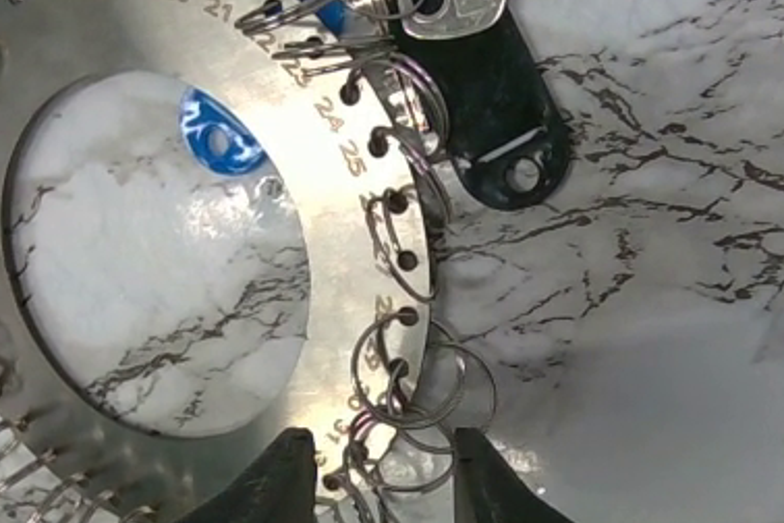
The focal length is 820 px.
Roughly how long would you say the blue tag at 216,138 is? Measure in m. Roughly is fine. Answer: Approximately 0.02 m
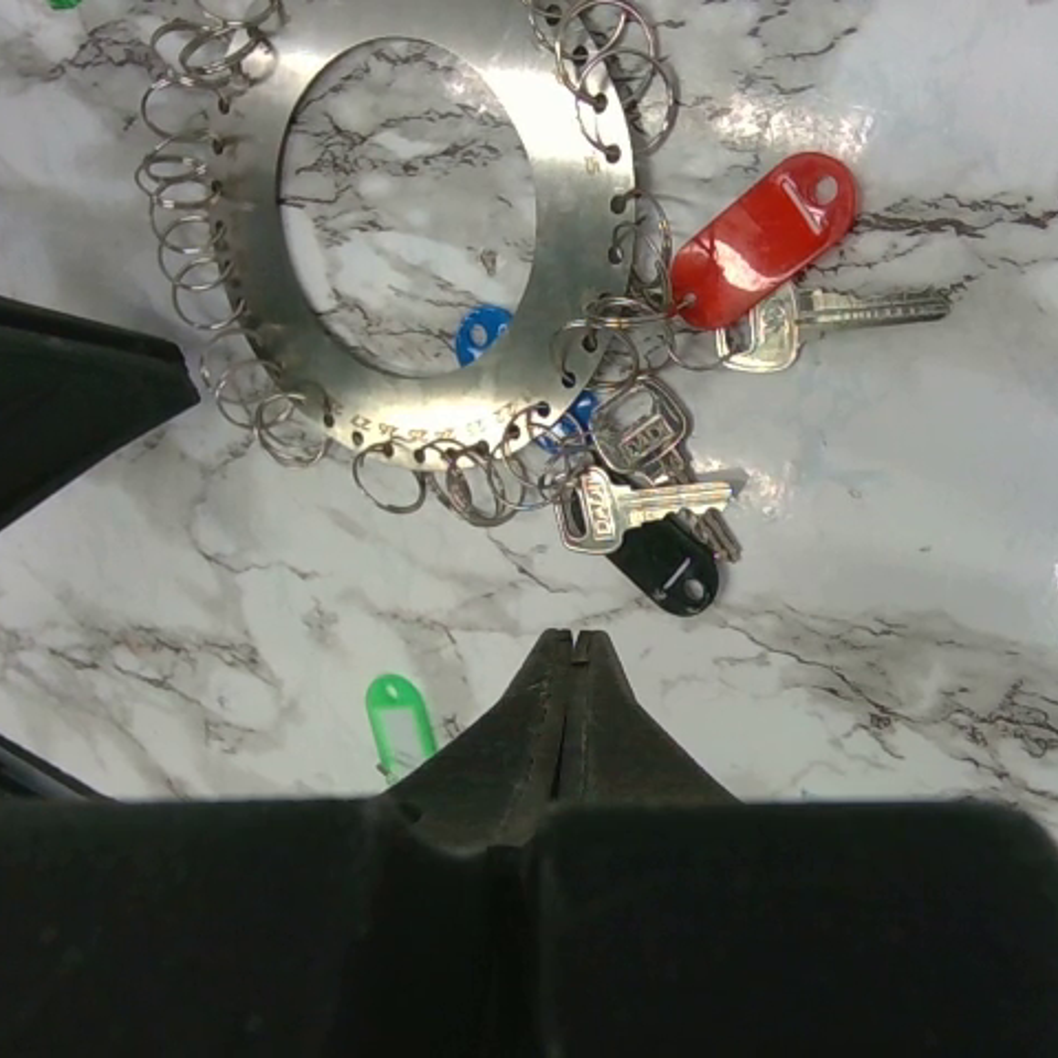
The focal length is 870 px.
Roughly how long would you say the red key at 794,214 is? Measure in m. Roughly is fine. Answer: Approximately 0.05 m
